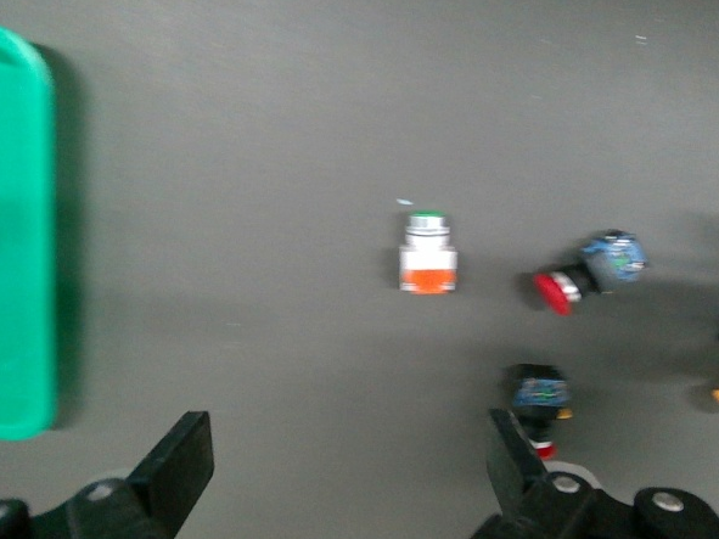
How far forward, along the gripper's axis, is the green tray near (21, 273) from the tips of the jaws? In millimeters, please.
233 millimeters in the pointing direction.

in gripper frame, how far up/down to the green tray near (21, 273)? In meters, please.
It's 0.03 meters up.

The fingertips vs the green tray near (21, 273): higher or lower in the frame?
The fingertips are lower in the frame.

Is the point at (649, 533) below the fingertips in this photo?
Yes.

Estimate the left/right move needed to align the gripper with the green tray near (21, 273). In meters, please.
It comes to 0.29 meters to the left.

